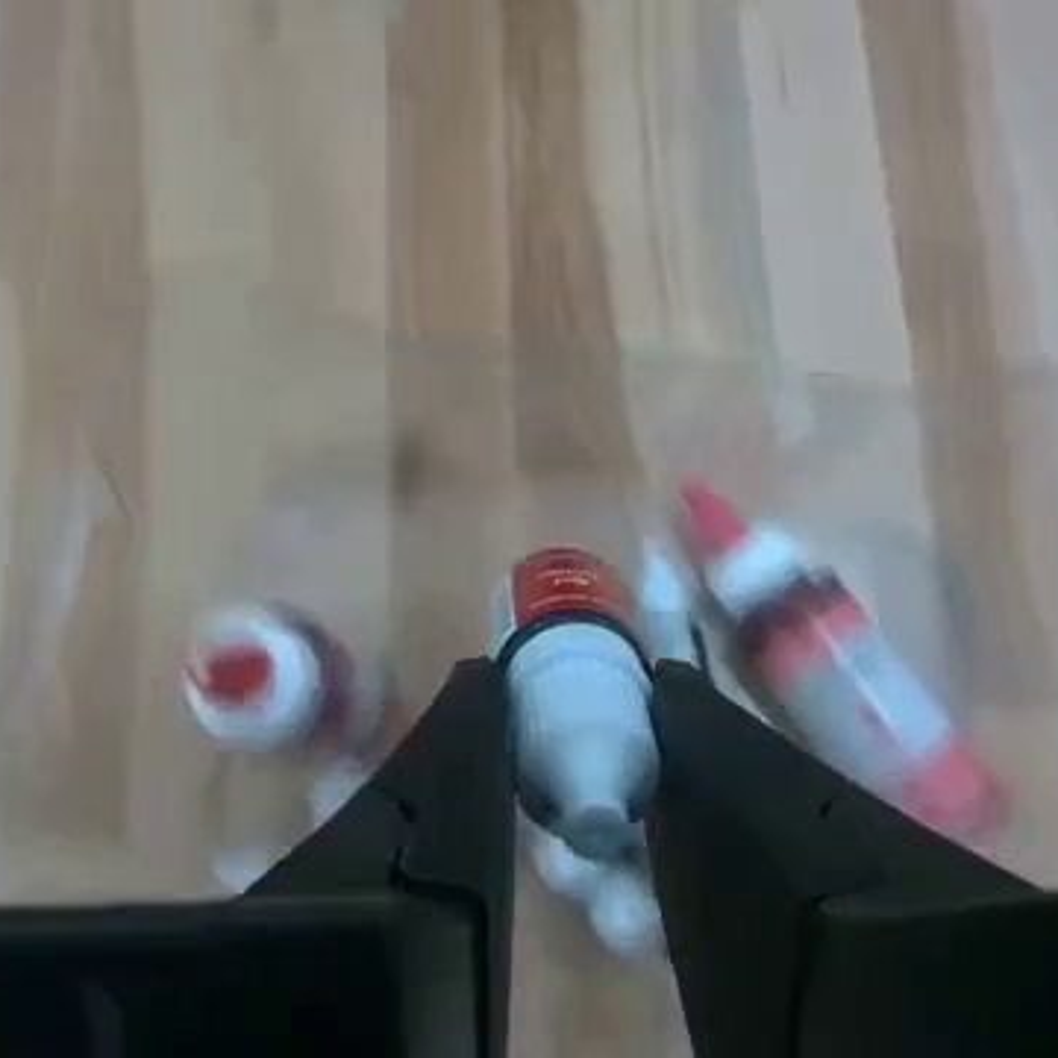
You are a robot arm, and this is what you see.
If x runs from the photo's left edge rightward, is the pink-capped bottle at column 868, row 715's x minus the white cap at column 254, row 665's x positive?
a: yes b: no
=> a
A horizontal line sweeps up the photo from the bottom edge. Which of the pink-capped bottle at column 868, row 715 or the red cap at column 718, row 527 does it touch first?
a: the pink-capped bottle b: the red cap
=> a
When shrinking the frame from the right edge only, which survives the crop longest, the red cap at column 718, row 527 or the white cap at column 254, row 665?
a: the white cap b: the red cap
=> a
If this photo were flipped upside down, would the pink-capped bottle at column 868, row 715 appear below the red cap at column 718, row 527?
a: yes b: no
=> b
